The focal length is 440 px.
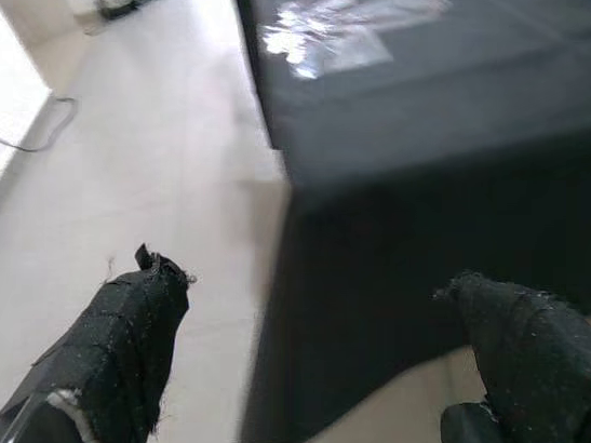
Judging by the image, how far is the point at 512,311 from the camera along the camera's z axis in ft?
0.263

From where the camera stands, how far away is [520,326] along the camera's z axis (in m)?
0.078

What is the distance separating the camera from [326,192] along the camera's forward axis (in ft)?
0.642

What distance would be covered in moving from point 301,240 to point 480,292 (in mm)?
120

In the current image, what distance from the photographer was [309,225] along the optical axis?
0.203 meters

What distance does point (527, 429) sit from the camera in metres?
0.074

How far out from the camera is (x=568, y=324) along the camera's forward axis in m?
0.072

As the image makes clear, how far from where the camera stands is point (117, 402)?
0.068 metres

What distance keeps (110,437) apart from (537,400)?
2.69 inches

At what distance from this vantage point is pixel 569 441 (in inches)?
2.56

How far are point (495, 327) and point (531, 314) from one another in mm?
11

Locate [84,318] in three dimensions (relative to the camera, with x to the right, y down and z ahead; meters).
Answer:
(-0.036, 0.016, 0.074)

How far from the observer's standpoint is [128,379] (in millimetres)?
71

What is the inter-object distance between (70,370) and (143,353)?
1.6cm

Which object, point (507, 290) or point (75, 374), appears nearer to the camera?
point (75, 374)

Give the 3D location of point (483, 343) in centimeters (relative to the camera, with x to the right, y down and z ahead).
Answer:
(3.8, 2.5, 9.0)

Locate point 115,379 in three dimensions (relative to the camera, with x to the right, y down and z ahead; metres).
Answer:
(-0.028, 0.024, 0.067)

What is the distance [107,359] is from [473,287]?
0.075m

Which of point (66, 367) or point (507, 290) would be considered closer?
point (66, 367)
